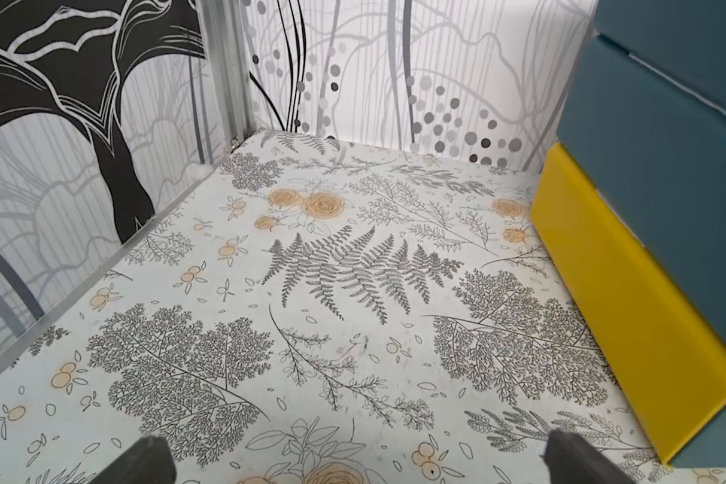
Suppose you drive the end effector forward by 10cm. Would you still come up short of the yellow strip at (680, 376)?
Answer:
No
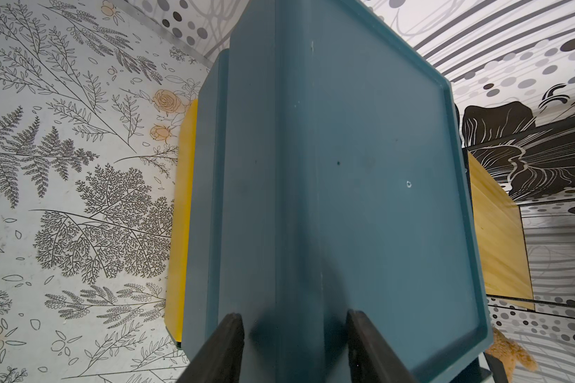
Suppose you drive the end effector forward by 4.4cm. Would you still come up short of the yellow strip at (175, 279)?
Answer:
Yes
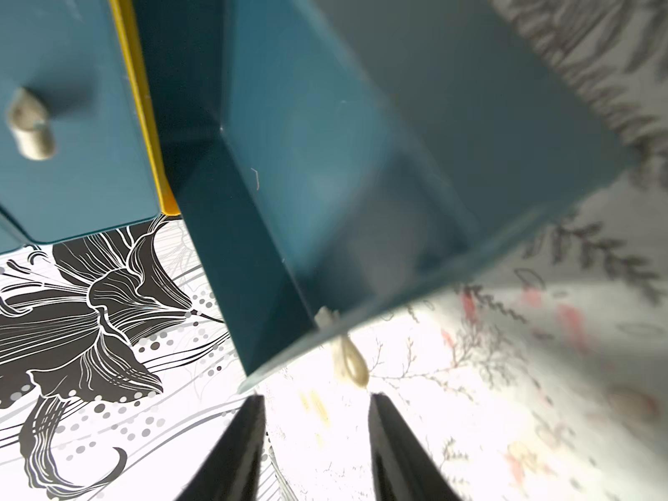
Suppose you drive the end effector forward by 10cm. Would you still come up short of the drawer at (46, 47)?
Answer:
No
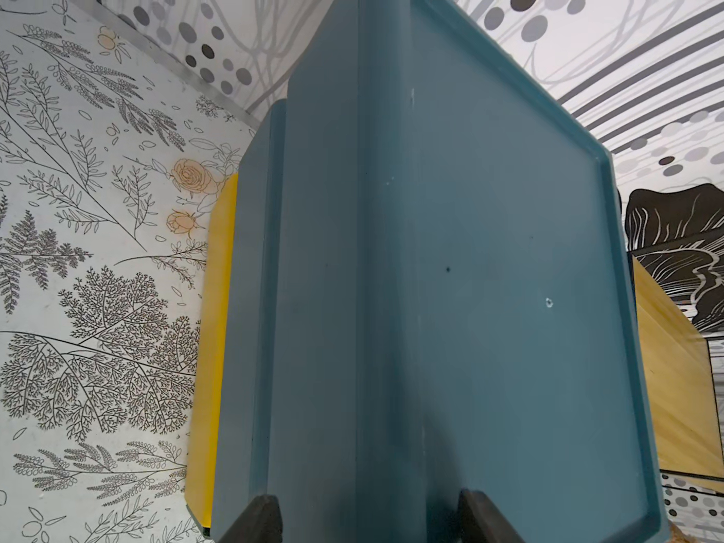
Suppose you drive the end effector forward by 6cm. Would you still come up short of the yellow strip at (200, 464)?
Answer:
Yes
